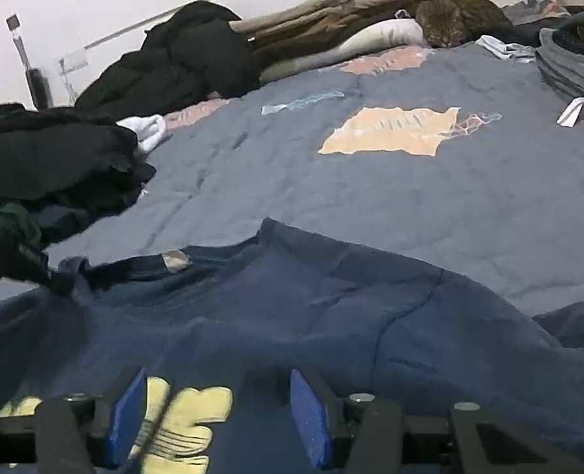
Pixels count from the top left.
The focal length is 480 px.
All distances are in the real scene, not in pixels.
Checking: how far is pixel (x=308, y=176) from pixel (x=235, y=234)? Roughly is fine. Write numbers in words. Fifteen centimetres
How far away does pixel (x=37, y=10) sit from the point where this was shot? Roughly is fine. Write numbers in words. One hundred sixty-four centimetres
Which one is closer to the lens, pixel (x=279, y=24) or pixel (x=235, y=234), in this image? Pixel (x=235, y=234)
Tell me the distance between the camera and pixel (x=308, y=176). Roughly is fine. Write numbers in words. Sixty-two centimetres
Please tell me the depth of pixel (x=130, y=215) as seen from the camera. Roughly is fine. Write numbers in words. Sixty-seven centimetres
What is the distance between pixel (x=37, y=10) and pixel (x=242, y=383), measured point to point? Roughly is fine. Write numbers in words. One hundred ninety-nine centimetres
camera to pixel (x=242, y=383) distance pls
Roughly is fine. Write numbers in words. Twenty-eight centimetres
